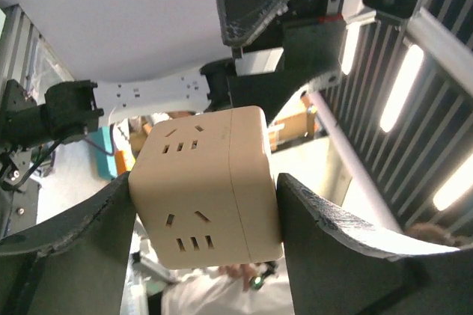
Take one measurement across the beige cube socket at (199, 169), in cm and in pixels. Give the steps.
Physical span ≈ 6.9 cm
Edge pixels: (193, 116), (211, 265)
Apparent span = √((211 − 193)² + (265 − 116)²) = 150 px
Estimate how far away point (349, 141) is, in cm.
475.1
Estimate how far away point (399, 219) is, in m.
4.268
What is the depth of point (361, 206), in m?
4.499
